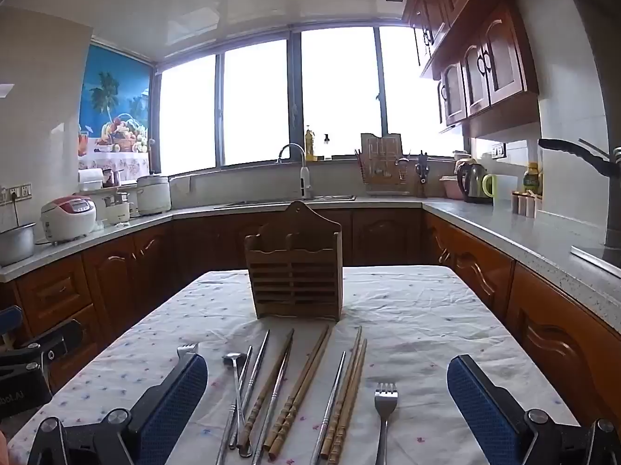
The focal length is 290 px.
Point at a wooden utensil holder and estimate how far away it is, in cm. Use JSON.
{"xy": [292, 258], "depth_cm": 37.2}
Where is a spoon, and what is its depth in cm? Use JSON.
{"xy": [235, 357], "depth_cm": 30.1}
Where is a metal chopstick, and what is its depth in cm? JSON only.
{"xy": [334, 391], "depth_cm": 25.1}
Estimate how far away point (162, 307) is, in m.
0.44
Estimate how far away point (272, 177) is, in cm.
166.3
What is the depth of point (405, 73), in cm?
147.6
